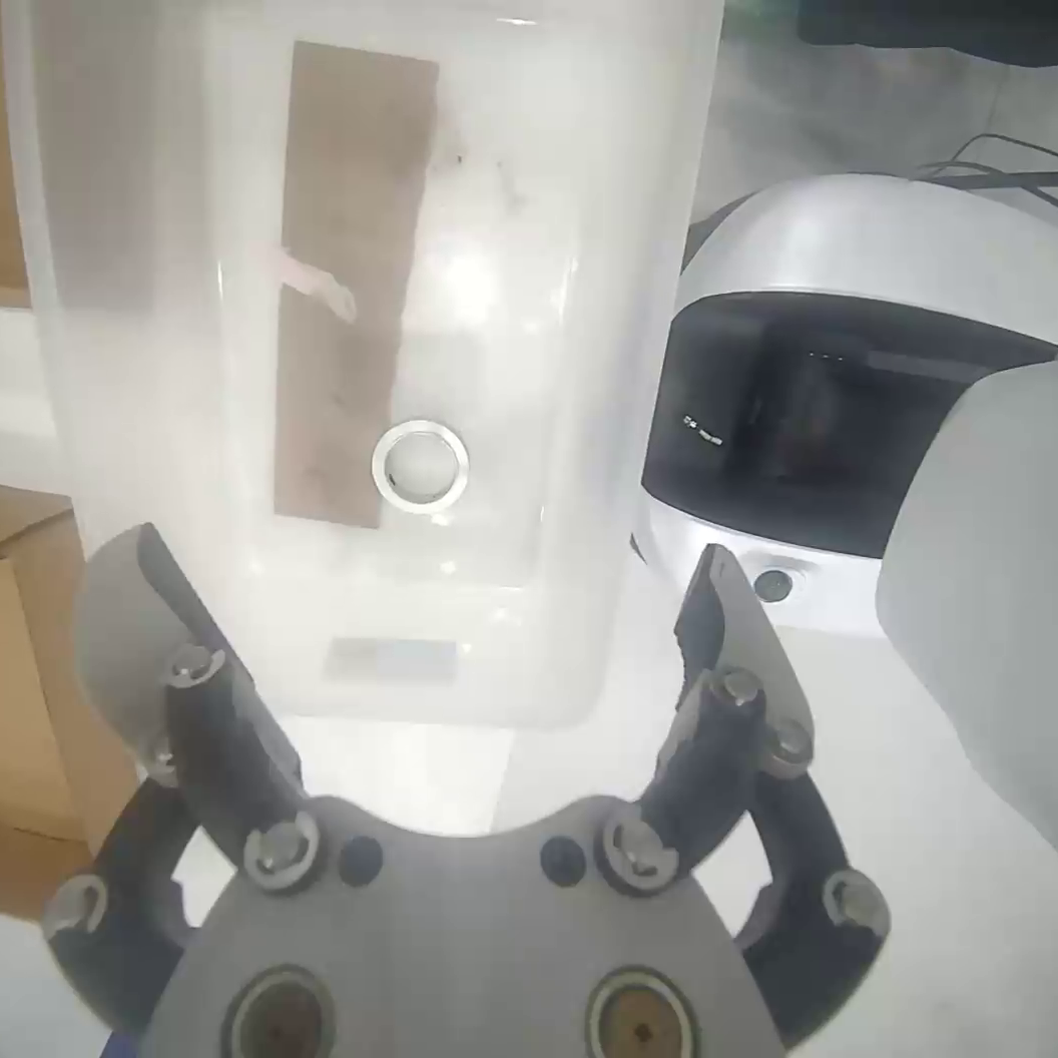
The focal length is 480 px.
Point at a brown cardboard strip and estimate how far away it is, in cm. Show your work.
Position in the image: (356, 200)
Opposite edges: (333, 523), (367, 52)
Size in the image = sqrt((367 - 333)^2 + (523 - 52)^2) = 472 px
Physical size ≈ 22.0 cm
Distance = focal length * physical size / size in the image = 480 * 22.0 / 472 = 22.4 cm
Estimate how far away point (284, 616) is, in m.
0.293
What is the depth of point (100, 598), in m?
0.087
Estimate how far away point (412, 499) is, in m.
0.260
